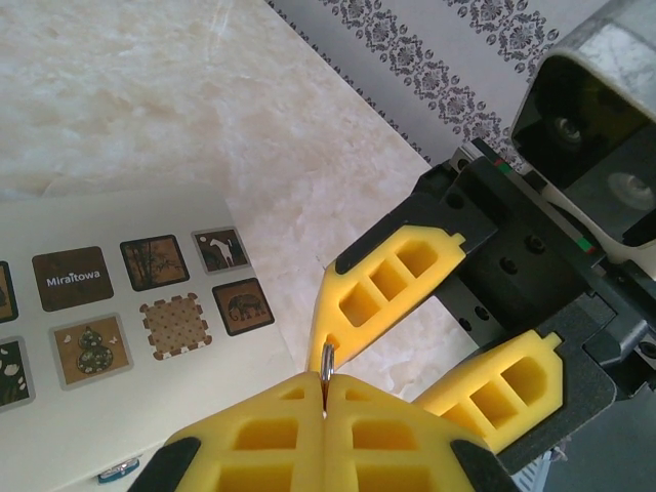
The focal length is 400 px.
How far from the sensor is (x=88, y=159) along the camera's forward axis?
1.289ft

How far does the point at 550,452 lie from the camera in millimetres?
481

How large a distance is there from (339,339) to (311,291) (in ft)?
1.050

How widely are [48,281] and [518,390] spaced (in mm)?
261

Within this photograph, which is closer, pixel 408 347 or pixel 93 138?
pixel 93 138

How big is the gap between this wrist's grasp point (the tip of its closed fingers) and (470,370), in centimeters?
4.9

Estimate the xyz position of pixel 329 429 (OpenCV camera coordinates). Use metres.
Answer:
(0.001, 0.030, 0.067)

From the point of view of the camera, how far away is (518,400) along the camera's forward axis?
0.110 metres

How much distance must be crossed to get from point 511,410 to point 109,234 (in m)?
0.267

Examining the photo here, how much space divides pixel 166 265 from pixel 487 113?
0.574 meters

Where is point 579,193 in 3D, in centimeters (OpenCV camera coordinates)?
(7.2, -1.6, 11.1)

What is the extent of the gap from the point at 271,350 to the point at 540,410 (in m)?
0.211

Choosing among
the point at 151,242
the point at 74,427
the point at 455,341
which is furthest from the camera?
the point at 455,341

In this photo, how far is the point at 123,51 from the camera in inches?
19.03

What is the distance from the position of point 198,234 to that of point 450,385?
0.792ft

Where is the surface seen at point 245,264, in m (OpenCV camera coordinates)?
(-0.060, 0.012, 0.318)

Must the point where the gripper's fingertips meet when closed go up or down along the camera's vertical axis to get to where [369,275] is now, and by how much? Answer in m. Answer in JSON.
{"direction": "up", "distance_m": 0.026}

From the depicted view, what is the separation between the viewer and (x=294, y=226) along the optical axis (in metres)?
0.475

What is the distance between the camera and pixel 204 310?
284 mm

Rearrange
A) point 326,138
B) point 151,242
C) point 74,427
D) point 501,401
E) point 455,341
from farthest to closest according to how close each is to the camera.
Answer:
point 326,138 > point 455,341 > point 151,242 > point 74,427 > point 501,401

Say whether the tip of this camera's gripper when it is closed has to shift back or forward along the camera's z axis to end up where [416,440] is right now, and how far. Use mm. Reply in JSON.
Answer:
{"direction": "back", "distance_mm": 27}

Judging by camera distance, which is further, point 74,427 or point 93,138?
point 93,138

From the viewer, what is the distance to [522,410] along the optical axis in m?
0.109

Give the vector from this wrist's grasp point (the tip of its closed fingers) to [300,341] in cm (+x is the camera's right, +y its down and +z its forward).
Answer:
(-2.1, 5.8, 31.0)

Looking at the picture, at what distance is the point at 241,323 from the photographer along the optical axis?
29.2cm

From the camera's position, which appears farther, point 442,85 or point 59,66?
point 442,85

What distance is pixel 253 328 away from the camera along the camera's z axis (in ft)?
0.969
